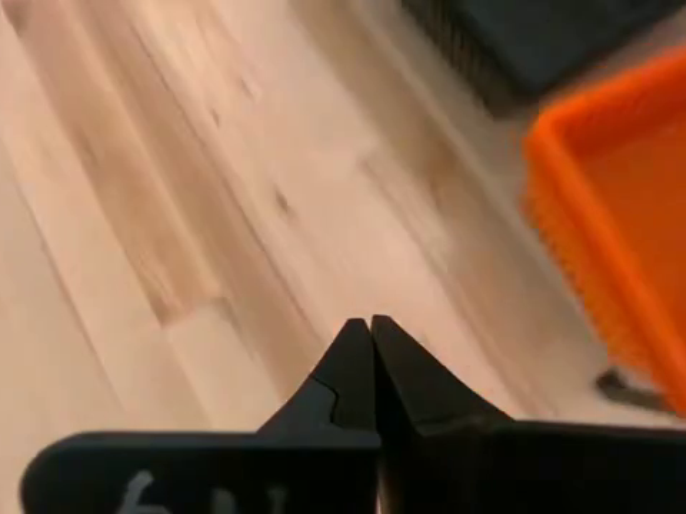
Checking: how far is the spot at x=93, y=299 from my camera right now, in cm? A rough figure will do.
I'd say 28 centimeters.

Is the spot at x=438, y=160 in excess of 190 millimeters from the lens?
yes

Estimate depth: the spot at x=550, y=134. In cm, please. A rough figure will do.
16 centimeters or so.

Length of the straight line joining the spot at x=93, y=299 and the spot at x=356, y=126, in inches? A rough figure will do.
About 8 inches.

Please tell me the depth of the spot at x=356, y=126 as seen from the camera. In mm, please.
The camera is 292 millimeters from the spot at x=356, y=126.

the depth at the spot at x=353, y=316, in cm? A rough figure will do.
About 27 centimeters.

